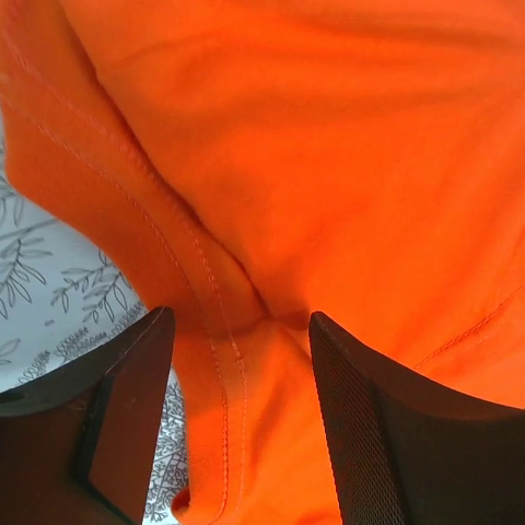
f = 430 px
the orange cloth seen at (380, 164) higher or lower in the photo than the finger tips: higher
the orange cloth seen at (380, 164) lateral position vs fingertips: right by 0.047 meters
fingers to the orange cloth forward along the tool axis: 0.035 meters
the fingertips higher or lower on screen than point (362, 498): higher
